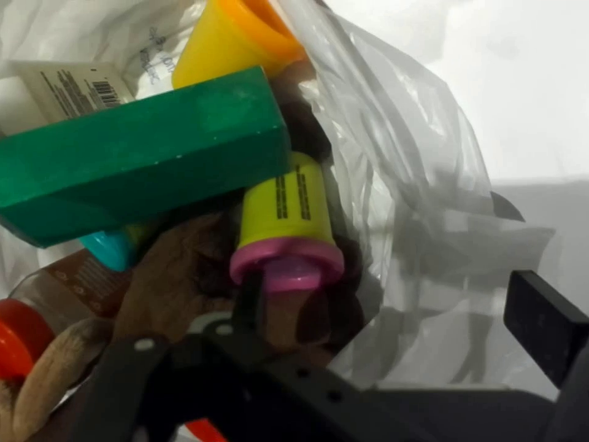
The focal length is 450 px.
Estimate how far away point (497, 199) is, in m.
0.21
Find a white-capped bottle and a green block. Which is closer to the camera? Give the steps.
White-capped bottle: pixel (49, 91), depth ≈ 20.2 cm
Green block: pixel (142, 156), depth ≈ 16.9 cm
Compare the depths: 16.9 < 20.2
Closer: green block
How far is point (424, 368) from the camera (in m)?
0.20
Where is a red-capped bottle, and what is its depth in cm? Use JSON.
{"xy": [4, 341], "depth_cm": 19.2}
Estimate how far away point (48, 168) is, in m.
0.17
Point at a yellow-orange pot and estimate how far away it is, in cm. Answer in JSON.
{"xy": [227, 43], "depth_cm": 18.2}
